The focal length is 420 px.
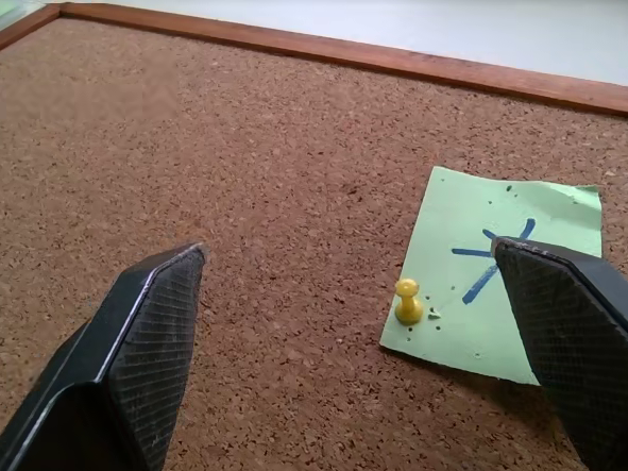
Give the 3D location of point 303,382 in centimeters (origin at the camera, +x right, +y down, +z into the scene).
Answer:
(-0.3, 3.8, 10.8)

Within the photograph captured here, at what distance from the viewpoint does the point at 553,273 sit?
7.8 cm

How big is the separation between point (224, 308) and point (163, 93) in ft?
0.420

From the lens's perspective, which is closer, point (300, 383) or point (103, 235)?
point (300, 383)

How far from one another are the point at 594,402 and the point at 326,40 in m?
0.196

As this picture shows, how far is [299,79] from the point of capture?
197 mm

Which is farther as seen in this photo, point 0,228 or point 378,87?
point 378,87

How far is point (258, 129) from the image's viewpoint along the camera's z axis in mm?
176

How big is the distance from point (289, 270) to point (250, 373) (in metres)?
0.034

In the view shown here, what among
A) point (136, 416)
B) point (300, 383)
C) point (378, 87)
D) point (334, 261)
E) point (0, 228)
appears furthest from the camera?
point (378, 87)

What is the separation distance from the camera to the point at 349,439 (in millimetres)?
98

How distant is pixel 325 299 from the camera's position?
12.3 cm

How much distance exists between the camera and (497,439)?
0.314 ft

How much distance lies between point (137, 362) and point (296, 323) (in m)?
0.060

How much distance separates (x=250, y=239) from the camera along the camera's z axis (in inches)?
5.47

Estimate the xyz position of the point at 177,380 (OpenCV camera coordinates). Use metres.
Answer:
(-0.026, 0.028, 0.079)

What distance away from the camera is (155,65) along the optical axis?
0.218m

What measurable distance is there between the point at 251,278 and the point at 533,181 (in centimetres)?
10.1

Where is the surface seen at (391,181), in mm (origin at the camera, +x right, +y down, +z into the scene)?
(28, -19, 150)

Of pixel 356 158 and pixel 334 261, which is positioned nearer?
pixel 334 261

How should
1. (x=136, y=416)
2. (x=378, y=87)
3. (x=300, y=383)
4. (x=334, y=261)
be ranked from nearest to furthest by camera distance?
(x=136, y=416), (x=300, y=383), (x=334, y=261), (x=378, y=87)

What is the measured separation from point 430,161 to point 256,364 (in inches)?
3.75

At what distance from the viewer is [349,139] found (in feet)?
0.545
